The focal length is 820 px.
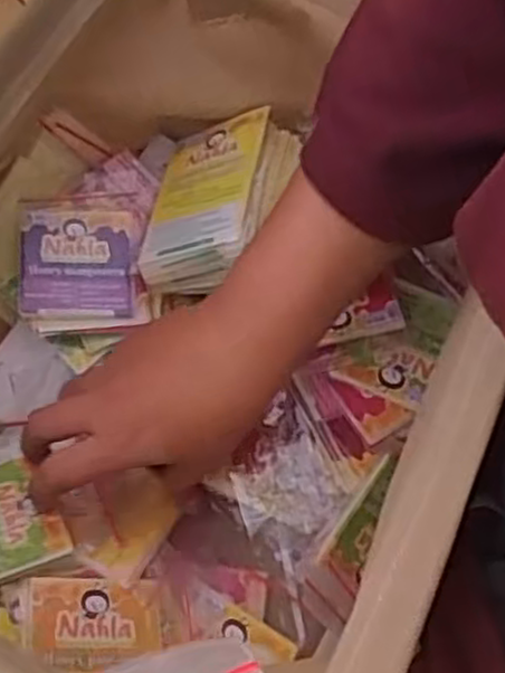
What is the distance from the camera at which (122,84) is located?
467mm

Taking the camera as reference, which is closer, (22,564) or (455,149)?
(455,149)

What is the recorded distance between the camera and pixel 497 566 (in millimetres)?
279

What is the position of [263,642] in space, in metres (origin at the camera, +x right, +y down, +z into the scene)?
(0.005, 0.153, 0.411)

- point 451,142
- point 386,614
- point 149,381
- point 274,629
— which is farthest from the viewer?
point 274,629

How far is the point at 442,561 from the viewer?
0.912ft

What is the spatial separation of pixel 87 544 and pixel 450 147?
244 mm

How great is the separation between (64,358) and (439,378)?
0.686ft

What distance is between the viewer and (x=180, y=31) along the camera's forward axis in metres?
0.459

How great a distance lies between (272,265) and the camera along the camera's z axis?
351mm

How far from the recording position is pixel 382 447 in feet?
1.386

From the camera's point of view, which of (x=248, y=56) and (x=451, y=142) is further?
(x=248, y=56)

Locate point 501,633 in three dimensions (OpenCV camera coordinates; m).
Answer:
(0.081, 0.098, 0.281)

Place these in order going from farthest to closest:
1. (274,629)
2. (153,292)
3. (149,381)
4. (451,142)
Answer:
(153,292)
(274,629)
(149,381)
(451,142)

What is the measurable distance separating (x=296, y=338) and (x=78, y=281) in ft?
0.523

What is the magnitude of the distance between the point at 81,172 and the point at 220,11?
12.0cm

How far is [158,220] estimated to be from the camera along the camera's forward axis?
461 millimetres

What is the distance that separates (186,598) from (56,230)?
0.695 ft

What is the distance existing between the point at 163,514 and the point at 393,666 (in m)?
0.190

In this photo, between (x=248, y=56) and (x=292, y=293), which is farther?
(x=248, y=56)

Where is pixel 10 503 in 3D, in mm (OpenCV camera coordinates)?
(-123, 85, 406)

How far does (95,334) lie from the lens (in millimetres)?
457

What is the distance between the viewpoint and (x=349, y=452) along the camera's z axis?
0.421m
